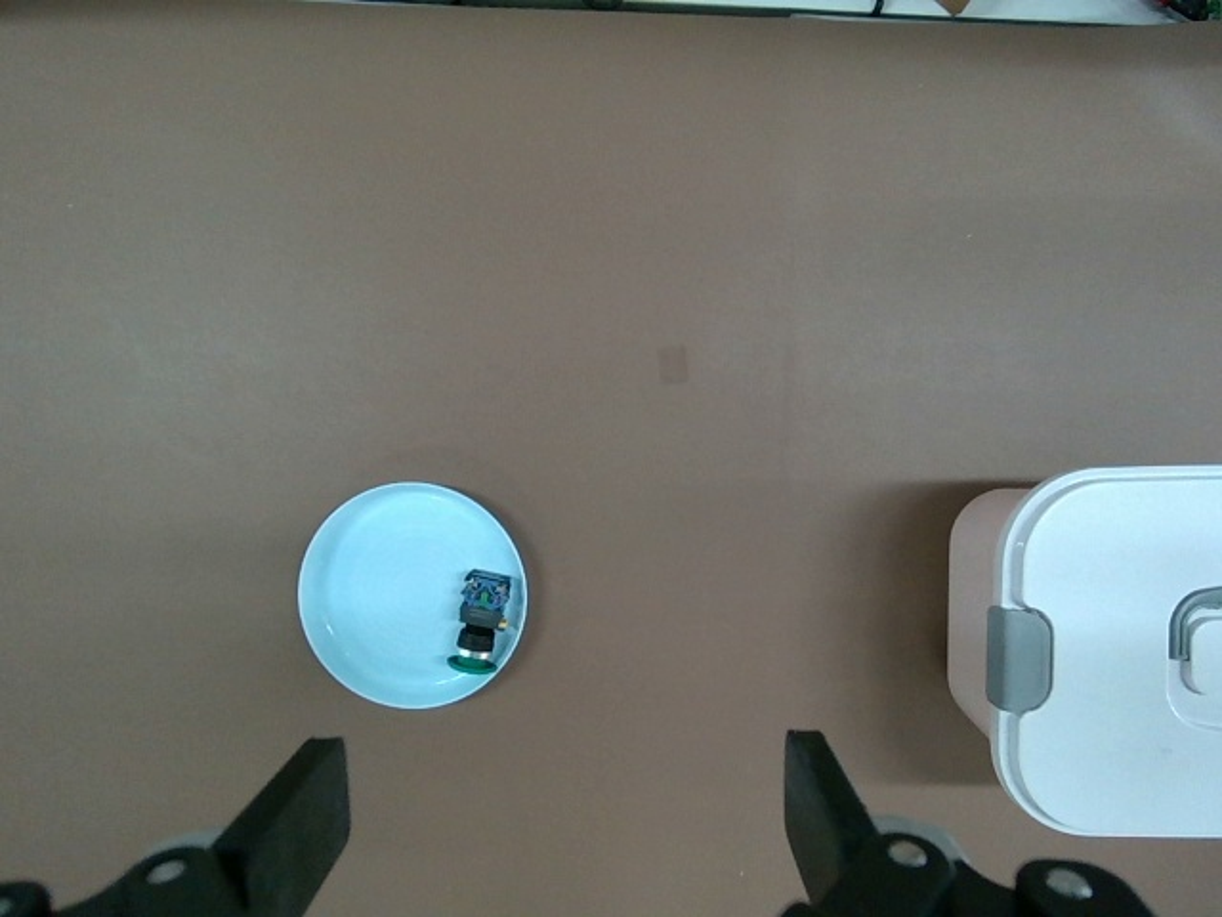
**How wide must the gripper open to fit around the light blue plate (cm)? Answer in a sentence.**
Width-wise, the light blue plate comes in at 18 cm.

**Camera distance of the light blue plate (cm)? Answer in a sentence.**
In camera coordinates, the light blue plate has a depth of 61 cm.

